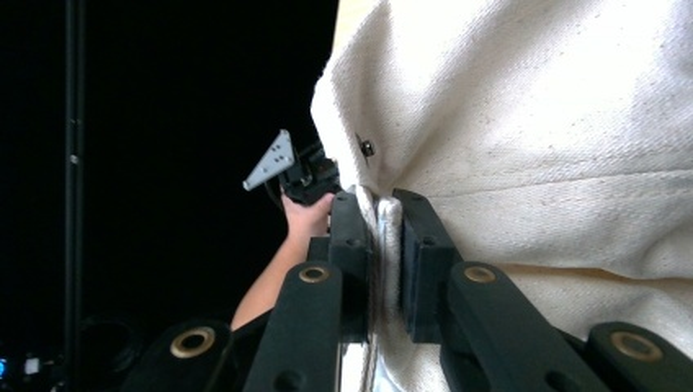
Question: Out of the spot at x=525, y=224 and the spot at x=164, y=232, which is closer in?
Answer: The spot at x=525, y=224.

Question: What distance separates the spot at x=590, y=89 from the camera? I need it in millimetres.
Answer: 151 millimeters.

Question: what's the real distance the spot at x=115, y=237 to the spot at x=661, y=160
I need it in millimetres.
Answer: 1262 millimeters.

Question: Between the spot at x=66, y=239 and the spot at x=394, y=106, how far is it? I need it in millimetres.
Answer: 1193 millimeters.

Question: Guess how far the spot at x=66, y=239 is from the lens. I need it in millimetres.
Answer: 1006 millimeters.

